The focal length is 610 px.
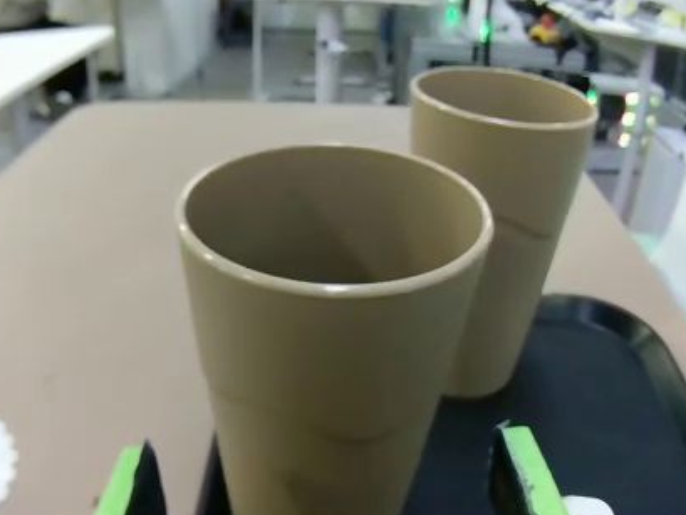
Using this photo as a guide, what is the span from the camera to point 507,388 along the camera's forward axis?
33.4 cm

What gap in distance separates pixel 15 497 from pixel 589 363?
1.068 feet

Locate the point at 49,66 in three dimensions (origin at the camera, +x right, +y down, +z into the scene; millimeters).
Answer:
(-517, -344, 973)

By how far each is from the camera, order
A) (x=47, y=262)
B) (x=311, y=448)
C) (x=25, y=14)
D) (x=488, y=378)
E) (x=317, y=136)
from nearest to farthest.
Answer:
(x=311, y=448) < (x=488, y=378) < (x=47, y=262) < (x=317, y=136) < (x=25, y=14)

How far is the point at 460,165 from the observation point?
249 millimetres

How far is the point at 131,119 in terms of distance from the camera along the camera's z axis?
26.61 inches

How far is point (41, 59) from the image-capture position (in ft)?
3.332

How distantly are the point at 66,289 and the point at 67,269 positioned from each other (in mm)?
26

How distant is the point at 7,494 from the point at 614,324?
1.208 ft

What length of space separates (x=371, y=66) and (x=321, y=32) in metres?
2.226

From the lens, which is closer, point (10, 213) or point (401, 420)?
point (401, 420)

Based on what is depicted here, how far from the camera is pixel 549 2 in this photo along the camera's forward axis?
2039 millimetres

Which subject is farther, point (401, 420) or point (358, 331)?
point (401, 420)

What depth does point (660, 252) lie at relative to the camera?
0.684 meters

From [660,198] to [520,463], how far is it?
2.126m

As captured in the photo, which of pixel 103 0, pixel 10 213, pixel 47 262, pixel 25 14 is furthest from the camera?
pixel 103 0

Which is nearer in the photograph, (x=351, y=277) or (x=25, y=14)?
(x=351, y=277)

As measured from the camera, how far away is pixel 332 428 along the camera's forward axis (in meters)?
0.158

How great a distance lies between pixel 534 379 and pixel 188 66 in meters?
4.099

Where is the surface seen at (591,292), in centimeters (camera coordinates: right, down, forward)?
(18.0, 2.5, 42.0)

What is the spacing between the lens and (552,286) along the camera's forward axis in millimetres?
425

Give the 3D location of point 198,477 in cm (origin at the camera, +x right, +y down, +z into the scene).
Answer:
(-6.6, 10.4, 27.2)

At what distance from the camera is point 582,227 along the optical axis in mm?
505
